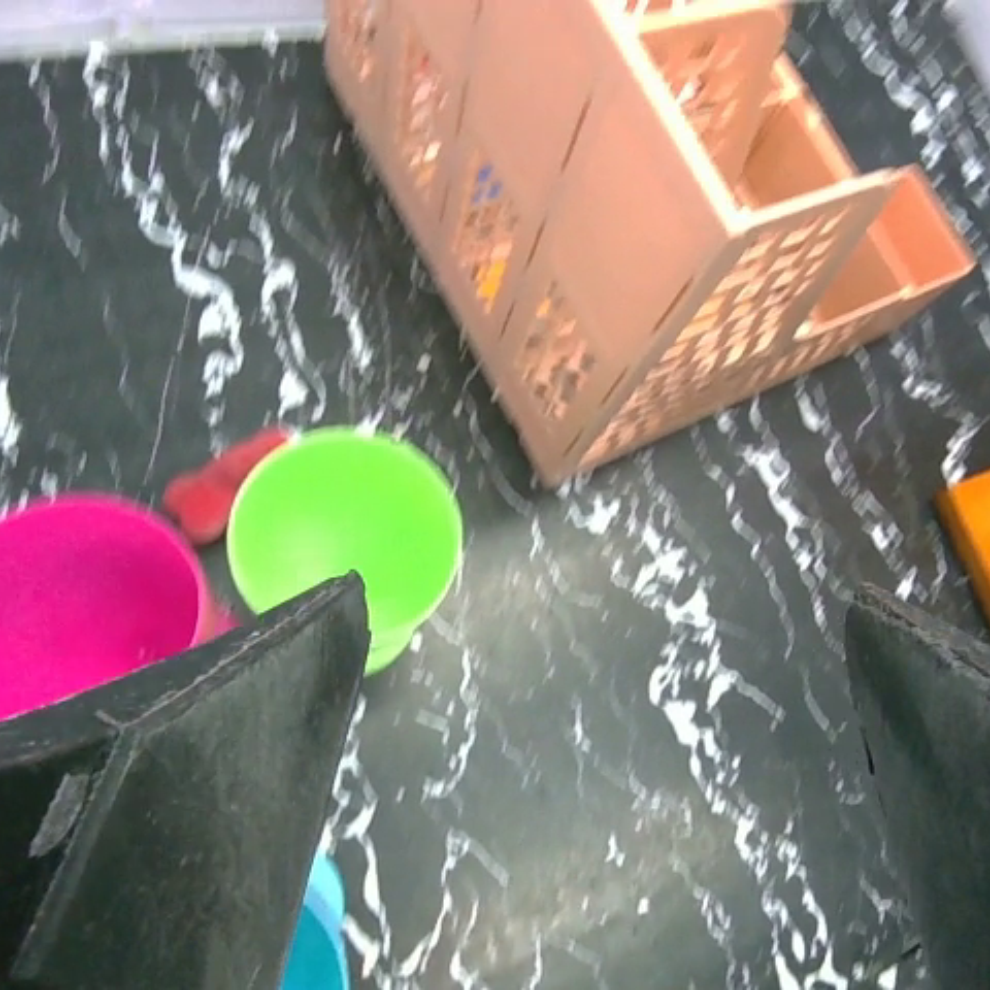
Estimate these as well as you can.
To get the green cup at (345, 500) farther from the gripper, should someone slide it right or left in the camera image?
left
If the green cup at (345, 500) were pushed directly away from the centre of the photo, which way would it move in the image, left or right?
left
